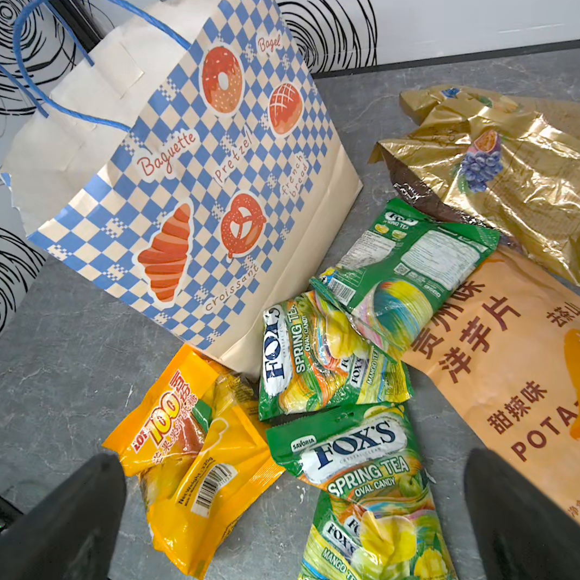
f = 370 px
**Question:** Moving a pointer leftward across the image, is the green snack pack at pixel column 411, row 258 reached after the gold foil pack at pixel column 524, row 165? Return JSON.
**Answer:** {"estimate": "yes"}

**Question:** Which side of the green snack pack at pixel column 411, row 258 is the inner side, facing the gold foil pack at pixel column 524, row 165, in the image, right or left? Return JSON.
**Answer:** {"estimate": "right"}

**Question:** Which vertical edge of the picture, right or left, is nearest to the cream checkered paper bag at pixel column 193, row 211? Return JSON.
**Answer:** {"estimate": "left"}

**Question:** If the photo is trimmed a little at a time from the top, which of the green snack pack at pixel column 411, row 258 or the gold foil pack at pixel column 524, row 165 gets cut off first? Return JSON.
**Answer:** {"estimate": "the gold foil pack"}

